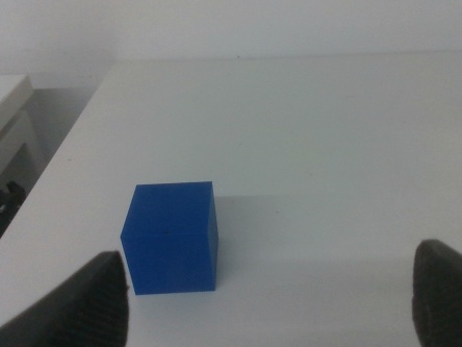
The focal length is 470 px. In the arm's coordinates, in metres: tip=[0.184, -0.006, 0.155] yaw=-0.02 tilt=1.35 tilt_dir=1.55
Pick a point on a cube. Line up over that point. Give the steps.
Cube: at (172, 237)
Going straight down, the gripper lands: below the picture
Error right in the picture ≈ -0.054 m
Error up in the picture ≈ 0.118 m
Picture right, in the arm's axes = (cos(yaw), sin(yaw)) = (cos(-0.02), sin(-0.02)) = (1.000, -0.020)
Picture up, in the arm's axes = (-sin(yaw), cos(yaw)) = (0.020, 1.000)
Move = error right * picture right + error up * picture up = -0.054 * (1.000, -0.020) + 0.118 * (0.020, 1.000) = (-0.052, 0.119) m
Goal = tip + move = (0.184, -0.006) + (-0.052, 0.119) = (0.132, 0.113) m
Distance to move = sqrt((-0.052)^2 + 0.119^2) = 0.130 m
Lined up already (within 0.02 m)? 0.130 >= 0.02, so no
